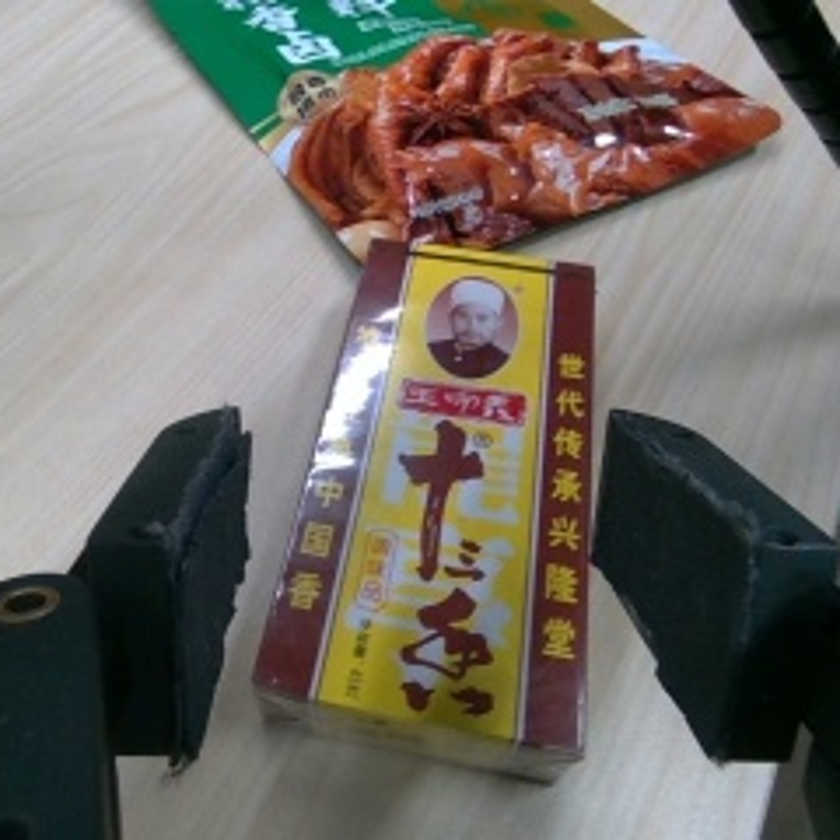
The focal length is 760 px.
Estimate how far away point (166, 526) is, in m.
0.07
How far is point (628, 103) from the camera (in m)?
0.26
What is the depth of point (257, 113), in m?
0.27
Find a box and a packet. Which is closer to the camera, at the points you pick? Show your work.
Box: at (425, 628), depth ~ 13.8 cm
Packet: at (463, 124), depth ~ 24.8 cm
Compare the depths: 13.8 < 24.8
Closer: box
